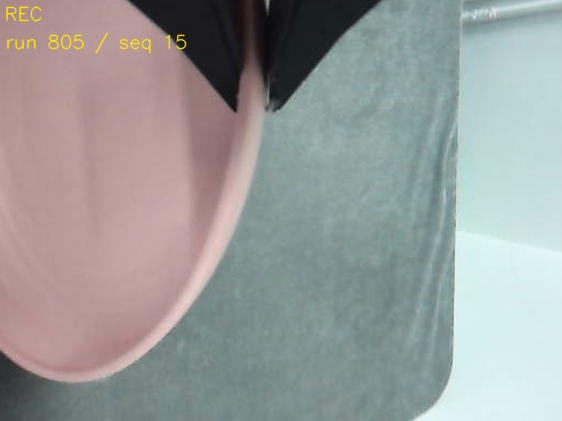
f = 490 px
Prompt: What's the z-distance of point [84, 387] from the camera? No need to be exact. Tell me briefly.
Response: Point [84, 387] has a depth from the camera of 0.37m.

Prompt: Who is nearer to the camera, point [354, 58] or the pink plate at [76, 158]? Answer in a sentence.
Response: Depth-wise, of point [354, 58] and the pink plate at [76, 158], the nearer is the pink plate at [76, 158].

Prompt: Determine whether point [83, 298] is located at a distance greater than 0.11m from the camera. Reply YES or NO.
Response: YES

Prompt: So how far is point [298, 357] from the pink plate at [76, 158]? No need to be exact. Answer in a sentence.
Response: Going straight from point [298, 357] to the pink plate at [76, 158] covers 0.37m.

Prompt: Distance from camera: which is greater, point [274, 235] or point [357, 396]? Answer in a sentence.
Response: Depth comparison of point [274, 235] and point [357, 396]: the farther is point [357, 396].

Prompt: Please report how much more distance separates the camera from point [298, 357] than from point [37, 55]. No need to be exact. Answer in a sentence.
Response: Compared with point [37, 55], point [298, 357] is farther from the lens by 0.31m.

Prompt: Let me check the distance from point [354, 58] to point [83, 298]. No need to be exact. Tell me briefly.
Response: Between point [354, 58] and point [83, 298], the distance is 0.38m.

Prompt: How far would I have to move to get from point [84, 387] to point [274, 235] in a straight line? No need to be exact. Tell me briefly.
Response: A string stretched from point [84, 387] to point [274, 235] would measure 0.20m.

